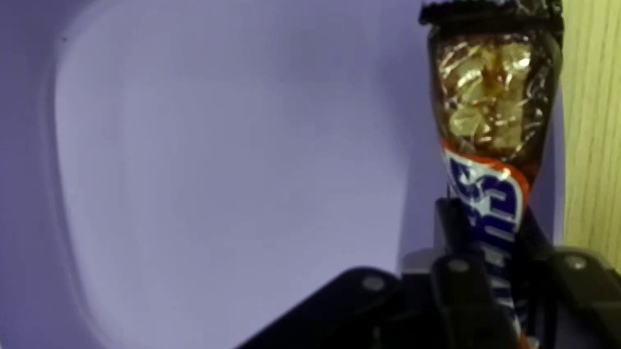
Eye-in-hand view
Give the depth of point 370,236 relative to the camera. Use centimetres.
21.8
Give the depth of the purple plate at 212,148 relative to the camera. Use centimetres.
21.3
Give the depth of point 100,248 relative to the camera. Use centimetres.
22.4
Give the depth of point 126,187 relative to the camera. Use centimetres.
21.8
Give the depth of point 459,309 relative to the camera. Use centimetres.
10.1
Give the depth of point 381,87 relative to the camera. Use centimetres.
20.3
